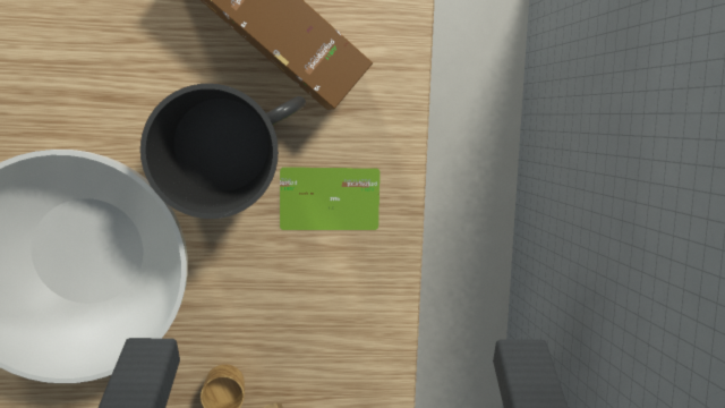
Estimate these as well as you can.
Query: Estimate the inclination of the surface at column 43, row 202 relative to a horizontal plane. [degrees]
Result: 33°.
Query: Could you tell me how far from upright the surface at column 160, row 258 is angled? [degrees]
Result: 51°.
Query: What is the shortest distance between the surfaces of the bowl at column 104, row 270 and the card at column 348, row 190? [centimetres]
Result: 8.5 cm.
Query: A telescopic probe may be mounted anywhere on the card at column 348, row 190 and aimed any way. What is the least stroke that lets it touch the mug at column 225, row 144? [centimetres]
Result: 1.1 cm.
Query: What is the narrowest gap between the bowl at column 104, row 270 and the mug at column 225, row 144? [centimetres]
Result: 1.0 cm.
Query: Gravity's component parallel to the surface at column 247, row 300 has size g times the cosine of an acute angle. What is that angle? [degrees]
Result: 90°.
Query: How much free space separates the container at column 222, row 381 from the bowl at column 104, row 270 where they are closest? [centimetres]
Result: 6.2 cm.
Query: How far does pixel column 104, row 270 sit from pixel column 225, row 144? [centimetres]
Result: 14.5 cm.
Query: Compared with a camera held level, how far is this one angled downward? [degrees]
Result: 79°.
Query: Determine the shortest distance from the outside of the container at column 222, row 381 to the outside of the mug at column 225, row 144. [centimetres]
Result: 14.7 cm.
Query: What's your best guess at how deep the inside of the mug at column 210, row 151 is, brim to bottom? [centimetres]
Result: 10.3 cm.
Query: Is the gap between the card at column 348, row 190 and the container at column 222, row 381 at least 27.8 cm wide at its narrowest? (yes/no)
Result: No.
